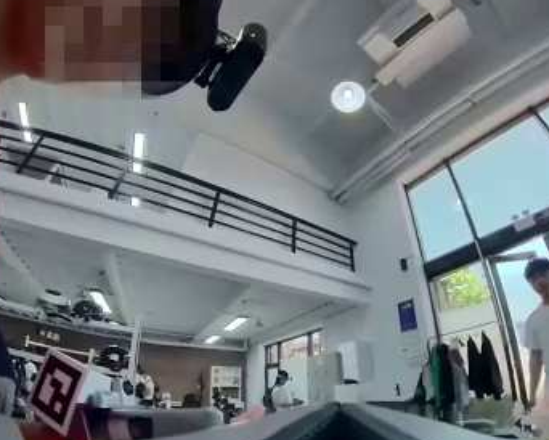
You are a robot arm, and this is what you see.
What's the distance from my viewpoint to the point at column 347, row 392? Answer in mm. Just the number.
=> 2827
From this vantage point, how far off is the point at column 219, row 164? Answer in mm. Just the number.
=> 4353
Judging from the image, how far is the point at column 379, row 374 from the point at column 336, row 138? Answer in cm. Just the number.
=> 481.8
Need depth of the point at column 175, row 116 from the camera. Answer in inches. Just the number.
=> 215.4
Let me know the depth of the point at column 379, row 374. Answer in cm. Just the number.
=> 290.9
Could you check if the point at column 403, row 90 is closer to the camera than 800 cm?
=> yes
